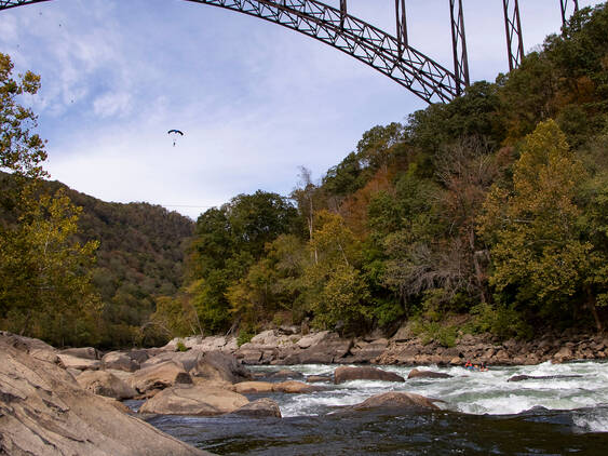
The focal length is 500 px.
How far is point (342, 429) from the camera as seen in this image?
899 centimetres

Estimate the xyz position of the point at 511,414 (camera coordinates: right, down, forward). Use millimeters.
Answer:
(3934, 3538, 9127)

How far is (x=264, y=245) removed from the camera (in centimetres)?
5509

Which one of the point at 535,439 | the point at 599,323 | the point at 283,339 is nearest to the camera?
the point at 535,439

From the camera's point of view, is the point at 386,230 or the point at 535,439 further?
the point at 386,230

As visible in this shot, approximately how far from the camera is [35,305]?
874 inches

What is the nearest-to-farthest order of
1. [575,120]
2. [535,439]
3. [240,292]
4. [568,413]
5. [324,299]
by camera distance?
[535,439] → [568,413] → [575,120] → [324,299] → [240,292]

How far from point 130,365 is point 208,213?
34.6m

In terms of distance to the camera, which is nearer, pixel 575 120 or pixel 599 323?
pixel 599 323

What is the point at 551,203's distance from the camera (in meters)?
21.3

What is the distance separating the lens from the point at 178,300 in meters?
63.9

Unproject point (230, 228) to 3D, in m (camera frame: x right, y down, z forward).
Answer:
(-8.00, 0.06, 55.45)

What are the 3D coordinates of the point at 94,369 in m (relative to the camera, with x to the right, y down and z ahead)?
(-7.91, 5.35, 19.53)

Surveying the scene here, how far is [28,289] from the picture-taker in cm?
2117

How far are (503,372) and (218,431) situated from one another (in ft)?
37.0

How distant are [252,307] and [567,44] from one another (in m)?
35.2

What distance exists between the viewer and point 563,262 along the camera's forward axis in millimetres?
20259

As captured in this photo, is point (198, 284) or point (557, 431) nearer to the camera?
point (557, 431)

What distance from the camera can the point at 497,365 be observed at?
19.8 m

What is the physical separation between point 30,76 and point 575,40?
104ft

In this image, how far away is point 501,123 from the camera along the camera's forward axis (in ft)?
120

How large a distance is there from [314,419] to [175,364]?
26.5 ft

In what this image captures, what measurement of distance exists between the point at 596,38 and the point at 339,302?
24953 mm
